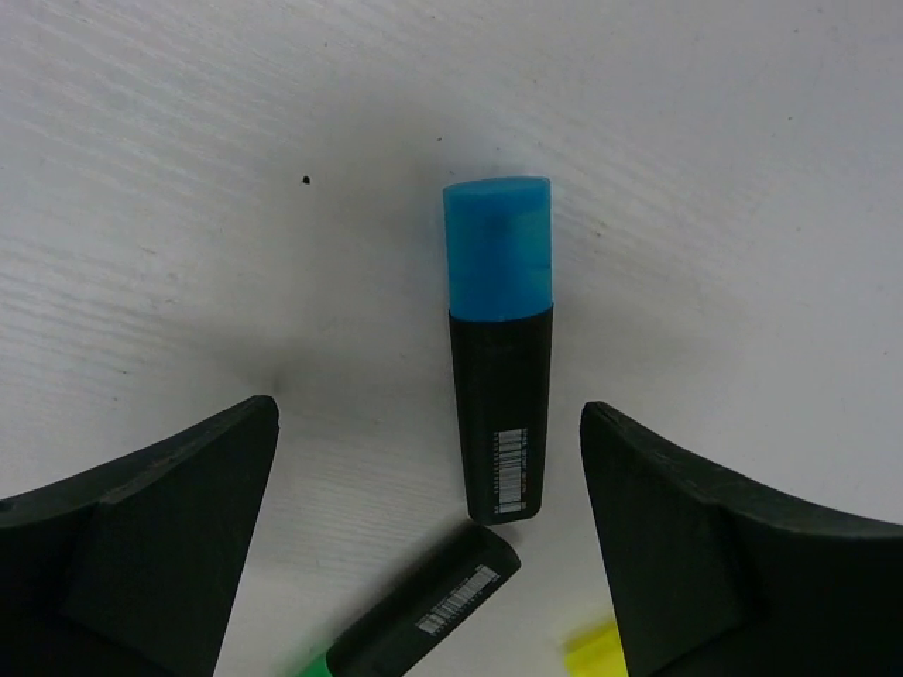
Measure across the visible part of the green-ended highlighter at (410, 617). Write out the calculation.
Actual size ≈ 2.4 cm
Edge pixels: (390, 594), (435, 645)
Size in the image = √((435 − 390)² + (645 − 594)²) = 68 px
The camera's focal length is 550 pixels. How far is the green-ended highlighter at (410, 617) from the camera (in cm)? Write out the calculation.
Depth = focal length × actual size ÷ size in the image = 550 × 2.4 ÷ 68 = 19.4 cm
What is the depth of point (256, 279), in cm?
13.9
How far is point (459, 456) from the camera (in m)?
0.172
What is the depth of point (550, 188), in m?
0.140
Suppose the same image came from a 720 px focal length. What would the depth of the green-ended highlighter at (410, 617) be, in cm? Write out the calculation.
Depth = focal length × actual size ÷ size in the image = 720 × 2.4 ÷ 68 = 25.4 cm
